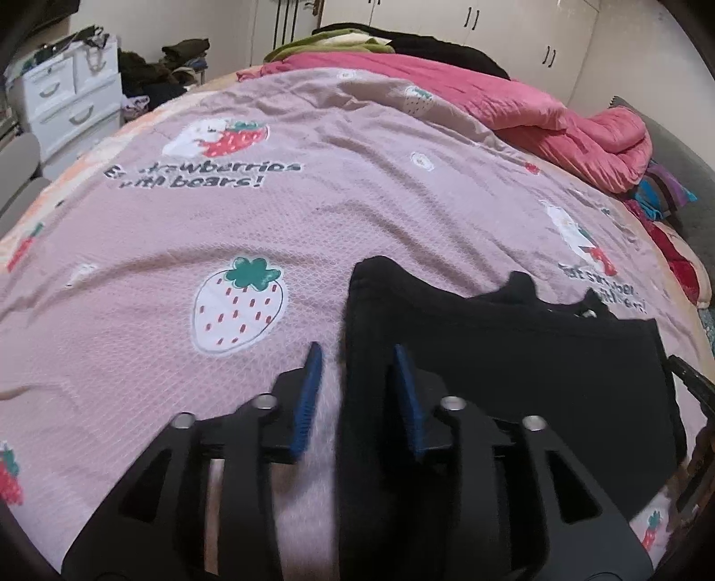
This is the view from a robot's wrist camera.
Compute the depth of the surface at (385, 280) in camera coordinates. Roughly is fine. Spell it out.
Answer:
One hundred forty-eight millimetres
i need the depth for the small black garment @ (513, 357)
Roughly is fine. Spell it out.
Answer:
One hundred forty-six millimetres
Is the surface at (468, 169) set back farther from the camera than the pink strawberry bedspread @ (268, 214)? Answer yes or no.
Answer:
Yes
